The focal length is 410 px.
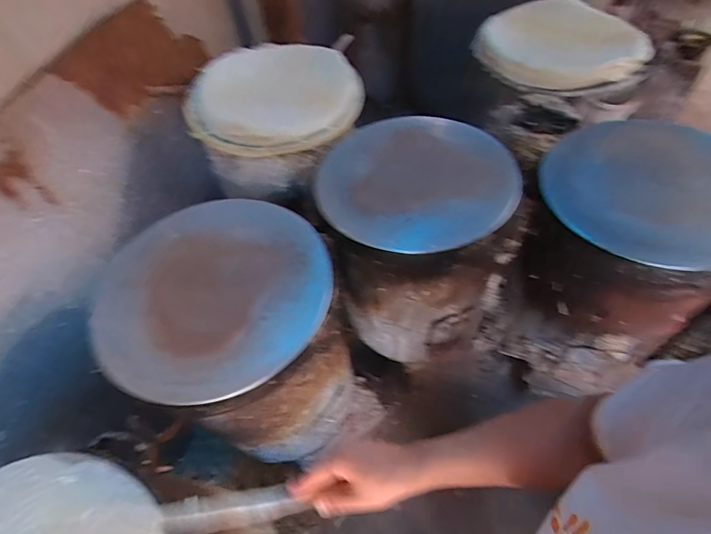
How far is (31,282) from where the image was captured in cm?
82.2

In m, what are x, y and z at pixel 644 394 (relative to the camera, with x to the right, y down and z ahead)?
(0.236, 0.104, 0.336)

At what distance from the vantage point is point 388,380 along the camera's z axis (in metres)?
1.382

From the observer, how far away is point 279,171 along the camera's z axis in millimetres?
906

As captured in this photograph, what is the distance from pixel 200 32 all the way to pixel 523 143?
1040 mm

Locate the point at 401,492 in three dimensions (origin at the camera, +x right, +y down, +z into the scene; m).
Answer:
(0.048, 0.236, 0.430)

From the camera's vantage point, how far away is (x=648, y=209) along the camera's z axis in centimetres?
70.0

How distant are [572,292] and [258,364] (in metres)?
0.599

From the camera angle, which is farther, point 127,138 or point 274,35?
point 274,35

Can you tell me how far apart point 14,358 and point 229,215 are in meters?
0.495

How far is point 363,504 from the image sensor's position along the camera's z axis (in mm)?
432

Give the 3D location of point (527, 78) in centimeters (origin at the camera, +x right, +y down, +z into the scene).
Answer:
(39.1, -42.8, 93.7)

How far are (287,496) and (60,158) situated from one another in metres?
0.869

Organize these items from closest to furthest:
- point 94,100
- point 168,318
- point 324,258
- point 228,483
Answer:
point 168,318 → point 324,258 → point 94,100 → point 228,483

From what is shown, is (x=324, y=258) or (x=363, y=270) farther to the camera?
(x=363, y=270)

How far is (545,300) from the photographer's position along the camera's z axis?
0.881 m

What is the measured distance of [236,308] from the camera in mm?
645

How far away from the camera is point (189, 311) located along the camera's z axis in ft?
2.053

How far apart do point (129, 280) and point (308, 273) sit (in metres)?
0.302

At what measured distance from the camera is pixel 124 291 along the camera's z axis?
0.676m

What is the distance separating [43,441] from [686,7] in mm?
2473

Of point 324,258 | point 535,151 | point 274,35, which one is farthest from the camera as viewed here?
point 274,35

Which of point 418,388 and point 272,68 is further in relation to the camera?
point 418,388
